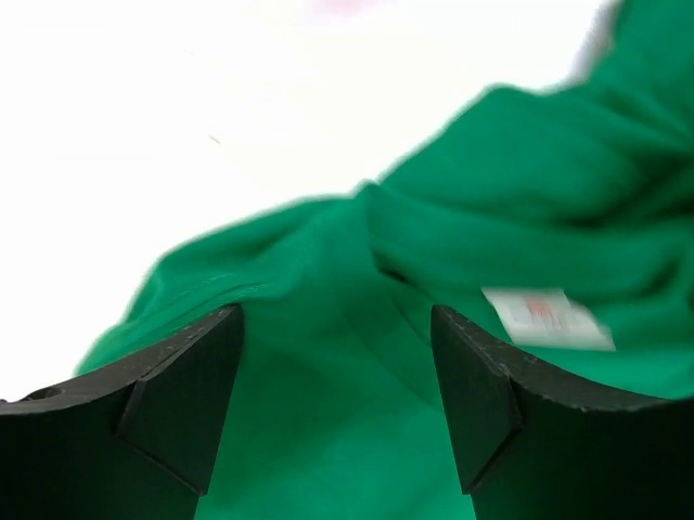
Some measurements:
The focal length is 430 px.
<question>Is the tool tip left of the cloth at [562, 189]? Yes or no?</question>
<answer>yes</answer>
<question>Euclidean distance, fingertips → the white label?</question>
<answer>3.0 inches</answer>
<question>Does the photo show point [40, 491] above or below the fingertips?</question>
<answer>below</answer>
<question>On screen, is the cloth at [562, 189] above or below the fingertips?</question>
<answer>above</answer>
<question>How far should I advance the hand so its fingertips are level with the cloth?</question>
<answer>1.2 inches</answer>
